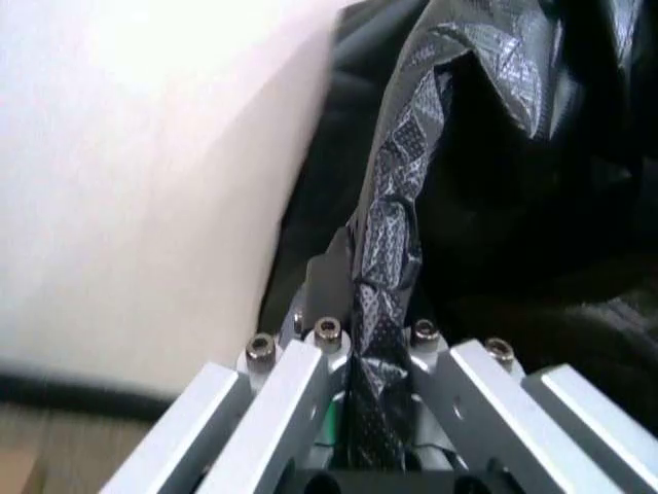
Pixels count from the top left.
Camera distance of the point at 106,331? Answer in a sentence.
The range from the camera to the point at 106,331 is 40.4 centimeters.
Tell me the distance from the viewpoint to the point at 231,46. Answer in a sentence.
Along the camera's viewing axis, the point at 231,46 is 31.5 centimeters out.
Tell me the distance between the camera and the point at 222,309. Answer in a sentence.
The z-distance from the camera to the point at 222,309 is 42.5 centimeters.
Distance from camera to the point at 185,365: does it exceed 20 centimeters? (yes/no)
Yes
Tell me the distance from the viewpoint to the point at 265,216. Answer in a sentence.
The camera is separated from the point at 265,216 by 38.9 centimeters.
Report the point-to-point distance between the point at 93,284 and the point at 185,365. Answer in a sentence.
A straight line from the point at 93,284 to the point at 185,365 would be 13.4 centimeters long.
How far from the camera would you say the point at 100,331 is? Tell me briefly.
The depth of the point at 100,331 is 40.2 centimeters.
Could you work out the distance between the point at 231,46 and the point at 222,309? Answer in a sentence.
A straight line from the point at 231,46 to the point at 222,309 would be 23.3 centimeters long.
